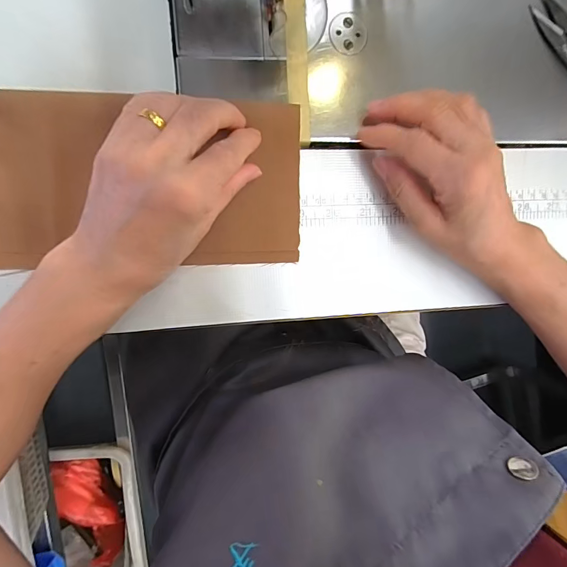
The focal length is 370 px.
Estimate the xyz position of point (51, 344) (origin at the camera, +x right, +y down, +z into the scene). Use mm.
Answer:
(-125, 34, 206)

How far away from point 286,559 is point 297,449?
0.178 feet

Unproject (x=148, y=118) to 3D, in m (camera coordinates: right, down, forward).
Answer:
(-0.067, -0.082, 0.199)

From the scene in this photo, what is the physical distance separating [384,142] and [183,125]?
125mm

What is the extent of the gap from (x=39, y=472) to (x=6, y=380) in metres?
0.36

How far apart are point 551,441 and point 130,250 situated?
121.2 cm

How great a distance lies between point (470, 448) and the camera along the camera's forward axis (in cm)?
20.3

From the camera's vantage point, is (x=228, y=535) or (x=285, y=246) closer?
(x=228, y=535)

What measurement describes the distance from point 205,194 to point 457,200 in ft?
0.48

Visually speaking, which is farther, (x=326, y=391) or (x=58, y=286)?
(x=326, y=391)

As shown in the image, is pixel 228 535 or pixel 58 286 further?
pixel 58 286

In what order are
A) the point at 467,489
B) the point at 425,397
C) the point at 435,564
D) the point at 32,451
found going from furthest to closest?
the point at 32,451
the point at 425,397
the point at 467,489
the point at 435,564

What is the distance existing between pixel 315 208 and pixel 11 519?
1.344ft

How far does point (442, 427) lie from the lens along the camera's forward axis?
214mm

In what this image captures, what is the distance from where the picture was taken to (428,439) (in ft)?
0.69

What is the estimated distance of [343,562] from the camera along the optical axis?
0.545ft

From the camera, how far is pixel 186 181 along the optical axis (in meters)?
0.19

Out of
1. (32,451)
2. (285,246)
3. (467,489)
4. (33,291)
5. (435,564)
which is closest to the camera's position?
(435,564)

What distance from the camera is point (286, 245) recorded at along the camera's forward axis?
26.9 centimetres

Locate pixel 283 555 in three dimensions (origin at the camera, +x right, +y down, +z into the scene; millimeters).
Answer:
(0, 130, 167)

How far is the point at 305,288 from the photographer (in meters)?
0.27

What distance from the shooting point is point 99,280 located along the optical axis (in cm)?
20.5

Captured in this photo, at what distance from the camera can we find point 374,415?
0.742ft
